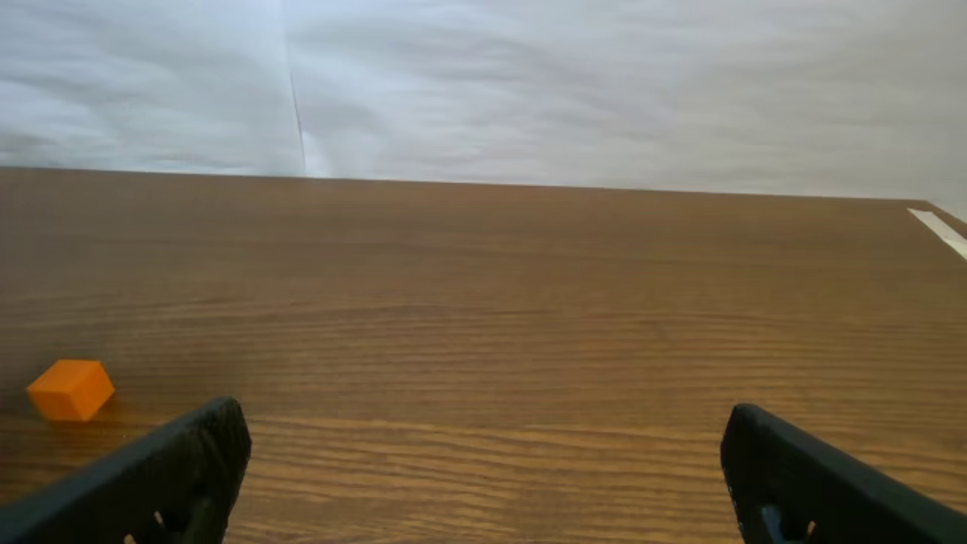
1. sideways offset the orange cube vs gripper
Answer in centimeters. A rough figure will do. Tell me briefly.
Just about 25 centimetres to the left.
